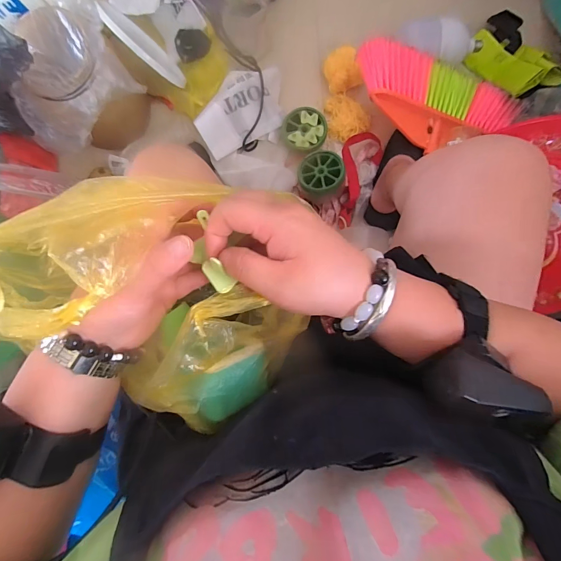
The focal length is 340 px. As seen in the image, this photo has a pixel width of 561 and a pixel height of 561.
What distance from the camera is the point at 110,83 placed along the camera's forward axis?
588 mm

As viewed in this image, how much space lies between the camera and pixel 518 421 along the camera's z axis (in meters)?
0.227

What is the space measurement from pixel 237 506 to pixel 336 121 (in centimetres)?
80.4

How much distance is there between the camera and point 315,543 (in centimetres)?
17.9

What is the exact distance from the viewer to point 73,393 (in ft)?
0.796

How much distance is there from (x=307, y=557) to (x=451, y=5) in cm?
107.3

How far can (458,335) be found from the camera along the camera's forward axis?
24.5 cm

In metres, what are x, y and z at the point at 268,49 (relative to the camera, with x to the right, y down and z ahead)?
(-0.035, -0.592, 0.813)

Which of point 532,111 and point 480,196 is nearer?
point 480,196

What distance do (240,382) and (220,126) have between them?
644mm

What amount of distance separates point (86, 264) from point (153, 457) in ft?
0.810

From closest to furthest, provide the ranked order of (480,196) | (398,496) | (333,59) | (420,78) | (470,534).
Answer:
1. (470,534)
2. (398,496)
3. (480,196)
4. (420,78)
5. (333,59)

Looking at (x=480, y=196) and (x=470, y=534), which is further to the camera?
(x=480, y=196)

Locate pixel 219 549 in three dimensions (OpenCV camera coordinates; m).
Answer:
(-0.031, 0.128, 0.170)

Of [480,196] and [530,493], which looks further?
[480,196]

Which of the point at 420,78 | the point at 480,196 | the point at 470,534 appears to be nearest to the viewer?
the point at 470,534

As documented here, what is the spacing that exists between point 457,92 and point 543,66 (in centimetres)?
19.0

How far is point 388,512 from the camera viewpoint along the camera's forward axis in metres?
0.176

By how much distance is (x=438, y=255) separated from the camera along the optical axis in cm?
39.4

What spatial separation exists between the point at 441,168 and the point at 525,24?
708mm

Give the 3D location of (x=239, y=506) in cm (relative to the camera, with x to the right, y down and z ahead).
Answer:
(-2.3, 11.8, 18.5)

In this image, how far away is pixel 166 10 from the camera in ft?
2.467

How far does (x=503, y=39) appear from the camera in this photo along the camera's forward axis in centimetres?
76.2
